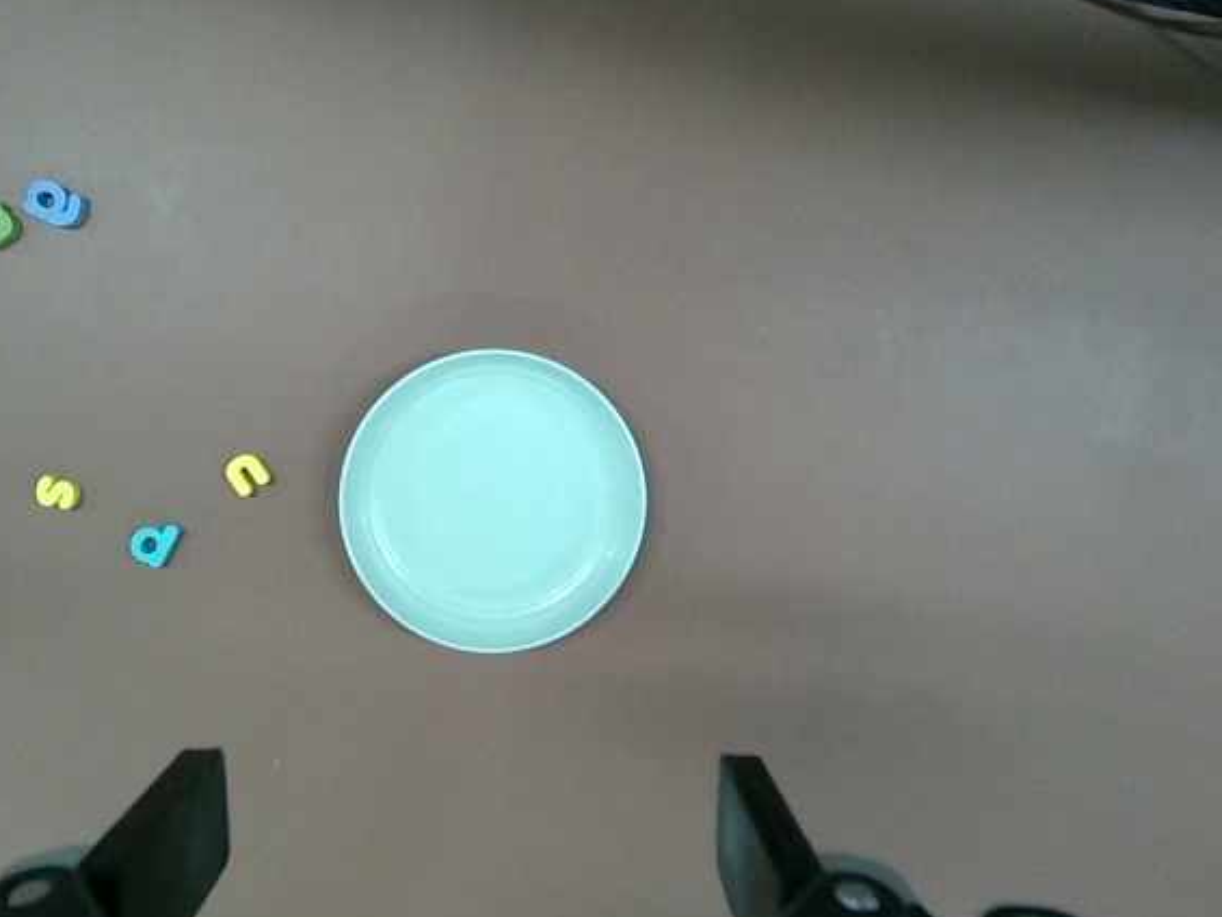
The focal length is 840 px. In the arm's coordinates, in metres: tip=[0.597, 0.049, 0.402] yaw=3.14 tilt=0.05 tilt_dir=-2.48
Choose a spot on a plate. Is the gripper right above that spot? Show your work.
Plate: pixel (494, 474)
Spot straight below the gripper: (492, 505)
Gap right in the image ≈ 0.002 m
Gap up in the image ≈ 0.021 m
Image right, in the arm's axes = (cos(yaw), sin(yaw)) = (cos(3.14), sin(3.14)) = (-1.000, 0.002)
Image up, in the arm's axes = (-sin(yaw), cos(yaw)) = (-0.002, -1.000)
Move = gap right * image right + gap up * image up = 0.002 * (-1.000, 0.002) + 0.021 * (-0.002, -1.000) = (-0.002, -0.021) m
Goal = tip + move = (0.597, 0.049) + (-0.002, -0.021) = (0.595, 0.028) m
Distance to move = sqrt((-0.002)^2 + (-0.021)^2) = 0.021 m
Lined up (within 0.02 m)? 0.021 >= 0.02, so no
